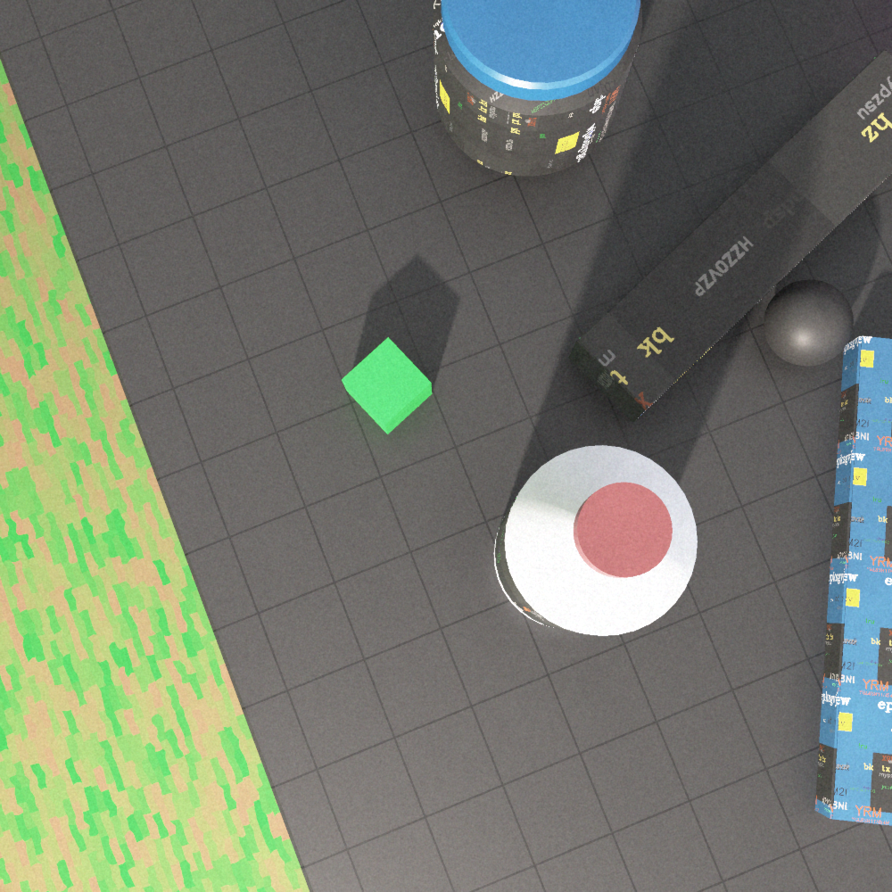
estimated depth of the block at column 387, row 385 = 550 millimetres
dist the ball at column 808, row 322 to the box at column 743, row 246 = 45 millimetres
the ball at column 808, row 322 camera distance = 543 millimetres
viewer distance to the bottle at column 597, row 542 = 382 millimetres
3D dist the block at column 387, row 385 to the bottle at column 597, row 542 = 192 millimetres
distance from camera to the surface at column 770, row 226 = 549 millimetres
the box at column 743, row 246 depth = 548 millimetres
